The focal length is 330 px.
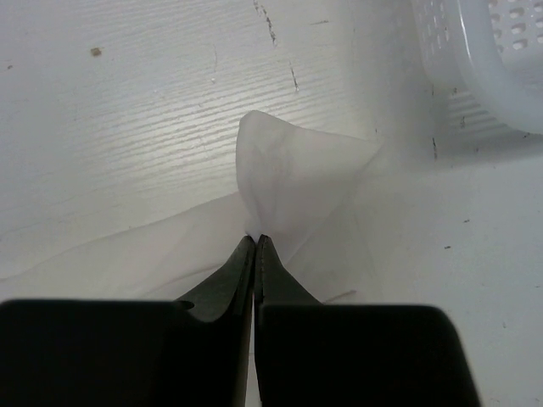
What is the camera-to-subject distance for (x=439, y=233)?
226mm

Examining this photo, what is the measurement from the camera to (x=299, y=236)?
0.224 meters

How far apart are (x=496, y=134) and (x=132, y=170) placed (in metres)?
0.242

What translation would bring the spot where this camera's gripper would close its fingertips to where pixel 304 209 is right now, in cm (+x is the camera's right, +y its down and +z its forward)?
(2.8, -1.6, 7.2)

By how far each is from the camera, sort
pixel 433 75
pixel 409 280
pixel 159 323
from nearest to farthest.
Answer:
1. pixel 159 323
2. pixel 433 75
3. pixel 409 280

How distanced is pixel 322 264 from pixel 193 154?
0.372 ft

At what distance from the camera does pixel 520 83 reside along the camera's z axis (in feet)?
0.382

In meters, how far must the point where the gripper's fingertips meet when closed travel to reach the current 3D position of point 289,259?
0.080

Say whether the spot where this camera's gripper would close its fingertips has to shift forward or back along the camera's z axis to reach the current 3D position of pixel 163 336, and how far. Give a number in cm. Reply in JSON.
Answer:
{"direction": "back", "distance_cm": 11.7}

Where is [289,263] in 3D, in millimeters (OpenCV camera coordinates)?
(12, 37, 226)

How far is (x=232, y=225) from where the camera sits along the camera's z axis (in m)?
0.222

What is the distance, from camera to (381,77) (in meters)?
0.213

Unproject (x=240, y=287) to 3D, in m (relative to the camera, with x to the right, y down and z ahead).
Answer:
(-0.009, 0.021, 0.090)

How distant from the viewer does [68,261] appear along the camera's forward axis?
0.735 ft

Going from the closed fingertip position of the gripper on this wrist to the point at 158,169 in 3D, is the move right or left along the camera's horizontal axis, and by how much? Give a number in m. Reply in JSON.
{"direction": "left", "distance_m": 0.068}

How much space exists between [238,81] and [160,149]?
0.067 metres

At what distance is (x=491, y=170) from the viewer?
222 mm

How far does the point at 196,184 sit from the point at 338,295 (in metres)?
0.123

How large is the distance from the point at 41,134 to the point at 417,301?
276 mm

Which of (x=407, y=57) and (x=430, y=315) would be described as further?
(x=407, y=57)

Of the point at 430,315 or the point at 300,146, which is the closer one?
the point at 430,315

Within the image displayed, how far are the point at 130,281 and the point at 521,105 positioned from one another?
232mm

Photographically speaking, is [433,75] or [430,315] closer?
[430,315]

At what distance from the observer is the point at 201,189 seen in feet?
0.719

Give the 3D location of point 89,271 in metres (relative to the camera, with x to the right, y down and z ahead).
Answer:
(-0.124, 0.043, 0.225)

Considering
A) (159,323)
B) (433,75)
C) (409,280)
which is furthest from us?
(409,280)

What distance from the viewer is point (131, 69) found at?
0.209 m
